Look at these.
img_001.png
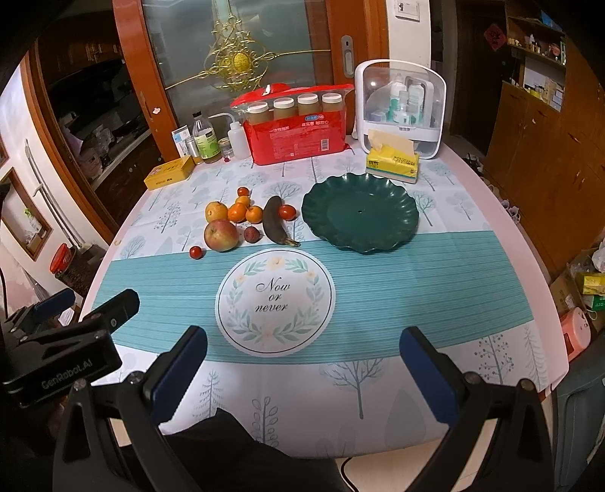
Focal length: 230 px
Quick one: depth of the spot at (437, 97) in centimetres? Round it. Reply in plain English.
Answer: The estimated depth of the spot at (437, 97) from the camera is 44 centimeters.
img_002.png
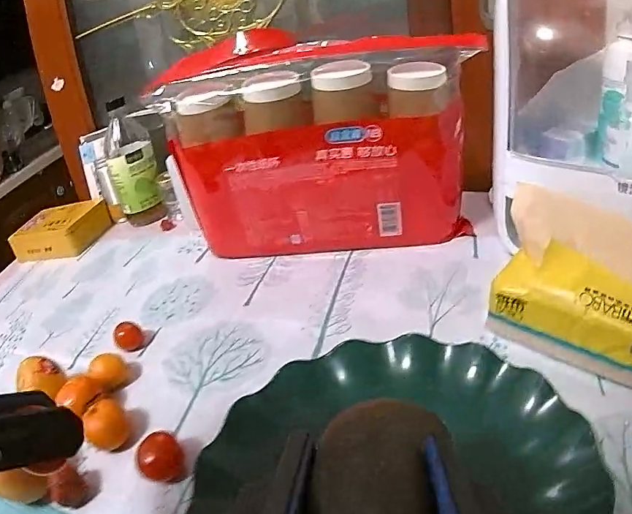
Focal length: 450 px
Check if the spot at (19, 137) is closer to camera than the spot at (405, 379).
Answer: No
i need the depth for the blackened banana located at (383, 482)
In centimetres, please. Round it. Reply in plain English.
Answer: The blackened banana located at (383, 482) is at a depth of 9 centimeters.
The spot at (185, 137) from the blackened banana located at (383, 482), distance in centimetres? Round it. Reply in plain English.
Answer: Straight-line distance, the spot at (185, 137) to the blackened banana located at (383, 482): 40 centimeters.
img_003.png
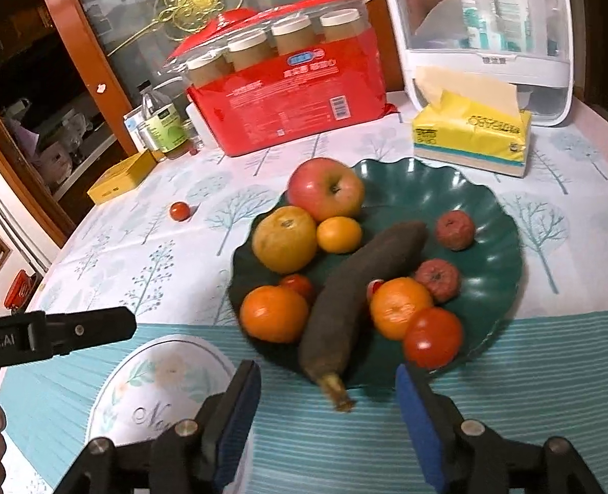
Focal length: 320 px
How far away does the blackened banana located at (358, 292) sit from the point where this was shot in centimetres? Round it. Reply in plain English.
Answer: Along the camera's viewing axis, the blackened banana located at (358, 292) is 20 centimeters out.
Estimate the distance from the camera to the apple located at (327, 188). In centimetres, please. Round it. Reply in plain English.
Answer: The camera is separated from the apple located at (327, 188) by 27 centimeters.
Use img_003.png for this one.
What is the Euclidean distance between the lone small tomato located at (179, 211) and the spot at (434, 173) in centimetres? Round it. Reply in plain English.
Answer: The distance from the lone small tomato located at (179, 211) to the spot at (434, 173) is 33 centimeters.
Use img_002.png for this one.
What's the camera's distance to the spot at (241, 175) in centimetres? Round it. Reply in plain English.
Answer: Seen from the camera, the spot at (241, 175) lies at a depth of 43 centimeters.
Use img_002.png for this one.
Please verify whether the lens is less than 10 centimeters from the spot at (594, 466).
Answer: No
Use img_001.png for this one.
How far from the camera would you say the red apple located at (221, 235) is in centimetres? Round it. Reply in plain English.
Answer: The depth at the red apple located at (221, 235) is 41 centimeters.
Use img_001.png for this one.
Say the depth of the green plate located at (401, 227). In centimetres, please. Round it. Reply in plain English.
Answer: The image puts the green plate located at (401, 227) at a depth of 42 centimeters.
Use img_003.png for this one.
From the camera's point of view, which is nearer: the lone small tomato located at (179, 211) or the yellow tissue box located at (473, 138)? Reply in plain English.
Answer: Looking at the lone small tomato located at (179, 211) and the yellow tissue box located at (473, 138), the camera sits closer to the yellow tissue box.
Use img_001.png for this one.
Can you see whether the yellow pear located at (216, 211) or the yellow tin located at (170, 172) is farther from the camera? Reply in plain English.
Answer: When the yellow pear located at (216, 211) and the yellow tin located at (170, 172) are compared by camera distance, the farther is the yellow tin.
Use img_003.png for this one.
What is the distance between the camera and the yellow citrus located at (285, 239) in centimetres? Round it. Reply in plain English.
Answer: From where the picture was taken, the yellow citrus located at (285, 239) is about 25 centimeters away.
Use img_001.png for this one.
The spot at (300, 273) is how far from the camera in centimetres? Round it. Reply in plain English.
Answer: Looking through the camera, the spot at (300, 273) is about 40 centimeters away.
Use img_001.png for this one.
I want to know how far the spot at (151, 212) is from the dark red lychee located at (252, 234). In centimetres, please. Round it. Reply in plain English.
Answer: The distance separating the spot at (151, 212) and the dark red lychee located at (252, 234) is roughly 42 centimeters.
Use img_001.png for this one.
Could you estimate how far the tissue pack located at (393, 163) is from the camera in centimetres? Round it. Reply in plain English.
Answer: The distance from the camera to the tissue pack located at (393, 163) is 51 centimeters.
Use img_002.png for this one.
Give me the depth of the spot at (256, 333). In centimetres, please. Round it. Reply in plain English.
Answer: Measured from the camera, the spot at (256, 333) is 39 centimeters away.
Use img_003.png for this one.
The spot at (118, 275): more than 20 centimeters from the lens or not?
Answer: Yes
